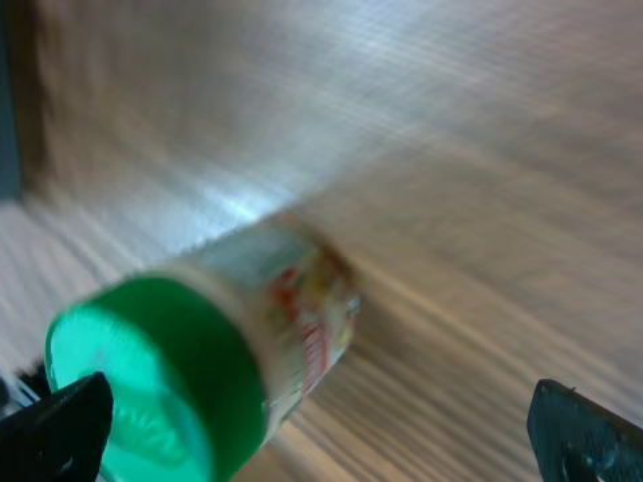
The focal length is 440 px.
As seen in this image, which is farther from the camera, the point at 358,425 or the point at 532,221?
the point at 358,425

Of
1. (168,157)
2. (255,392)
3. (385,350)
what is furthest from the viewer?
(168,157)

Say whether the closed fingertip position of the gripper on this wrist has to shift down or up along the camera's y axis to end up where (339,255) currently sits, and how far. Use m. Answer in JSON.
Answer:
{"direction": "up", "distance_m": 0.029}

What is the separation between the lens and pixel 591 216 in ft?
0.401

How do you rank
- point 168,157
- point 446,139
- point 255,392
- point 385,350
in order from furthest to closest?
point 168,157 > point 385,350 > point 446,139 > point 255,392

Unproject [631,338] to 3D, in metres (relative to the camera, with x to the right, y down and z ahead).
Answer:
(0.091, 0.029, 0.127)

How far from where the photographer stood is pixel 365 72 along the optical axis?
0.463 ft

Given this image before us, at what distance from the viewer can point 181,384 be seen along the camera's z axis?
101 millimetres

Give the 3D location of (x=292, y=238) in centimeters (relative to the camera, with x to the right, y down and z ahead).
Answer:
(-1.1, -0.1, 16.0)

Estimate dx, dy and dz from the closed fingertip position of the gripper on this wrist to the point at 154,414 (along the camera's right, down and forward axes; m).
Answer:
(-0.041, 0.009, 0.014)

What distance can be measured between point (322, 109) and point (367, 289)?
0.225 ft

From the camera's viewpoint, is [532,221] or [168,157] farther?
[168,157]

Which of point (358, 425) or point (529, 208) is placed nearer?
point (529, 208)

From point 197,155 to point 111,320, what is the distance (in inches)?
3.84

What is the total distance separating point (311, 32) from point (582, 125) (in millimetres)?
88

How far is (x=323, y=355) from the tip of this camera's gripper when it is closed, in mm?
51

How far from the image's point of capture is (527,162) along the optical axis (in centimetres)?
12.6

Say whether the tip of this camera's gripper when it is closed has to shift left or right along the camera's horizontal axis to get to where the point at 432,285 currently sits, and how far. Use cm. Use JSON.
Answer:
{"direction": "right", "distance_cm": 3.9}

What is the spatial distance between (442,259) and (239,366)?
77 millimetres

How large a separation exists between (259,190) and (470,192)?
8.3 centimetres

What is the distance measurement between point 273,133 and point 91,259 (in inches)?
5.98

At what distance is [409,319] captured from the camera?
16.1 centimetres

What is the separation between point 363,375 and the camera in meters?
0.179

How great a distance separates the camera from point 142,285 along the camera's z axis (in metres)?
0.118

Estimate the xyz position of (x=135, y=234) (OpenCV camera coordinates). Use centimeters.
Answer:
(-9.5, -0.3, 22.3)

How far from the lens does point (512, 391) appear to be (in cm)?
15.0

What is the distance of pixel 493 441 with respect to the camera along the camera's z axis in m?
0.159
